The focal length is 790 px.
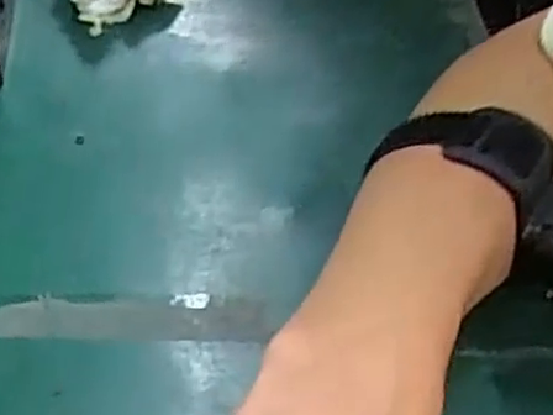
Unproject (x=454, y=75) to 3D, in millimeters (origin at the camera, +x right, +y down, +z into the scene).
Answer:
(78, -60, 393)

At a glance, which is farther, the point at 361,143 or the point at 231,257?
the point at 361,143

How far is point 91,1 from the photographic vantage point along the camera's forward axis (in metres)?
0.457

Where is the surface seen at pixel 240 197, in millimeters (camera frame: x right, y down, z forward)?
(-19, -5, 402)

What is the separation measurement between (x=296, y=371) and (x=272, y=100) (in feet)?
0.746

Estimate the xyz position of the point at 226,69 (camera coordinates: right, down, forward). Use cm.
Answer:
(-2.9, -7.9, 45.8)

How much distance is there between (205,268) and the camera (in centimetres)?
37.7

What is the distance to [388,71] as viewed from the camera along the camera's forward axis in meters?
0.469

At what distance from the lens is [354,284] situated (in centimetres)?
28.6

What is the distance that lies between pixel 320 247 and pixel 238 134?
0.257 ft

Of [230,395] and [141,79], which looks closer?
[230,395]

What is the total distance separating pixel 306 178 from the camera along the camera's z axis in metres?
0.418

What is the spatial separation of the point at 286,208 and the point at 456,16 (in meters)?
0.170

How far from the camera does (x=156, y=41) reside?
1.514ft

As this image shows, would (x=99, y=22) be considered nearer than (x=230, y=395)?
No

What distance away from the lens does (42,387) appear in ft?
1.087

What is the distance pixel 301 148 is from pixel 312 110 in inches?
1.18

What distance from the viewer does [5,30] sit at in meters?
0.417

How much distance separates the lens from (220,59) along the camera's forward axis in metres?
0.461

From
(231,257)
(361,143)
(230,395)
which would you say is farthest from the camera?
(361,143)

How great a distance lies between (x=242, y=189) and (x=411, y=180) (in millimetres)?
110

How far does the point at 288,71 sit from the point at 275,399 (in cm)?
26.0

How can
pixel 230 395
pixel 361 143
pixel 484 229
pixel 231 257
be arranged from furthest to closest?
pixel 361 143
pixel 231 257
pixel 230 395
pixel 484 229
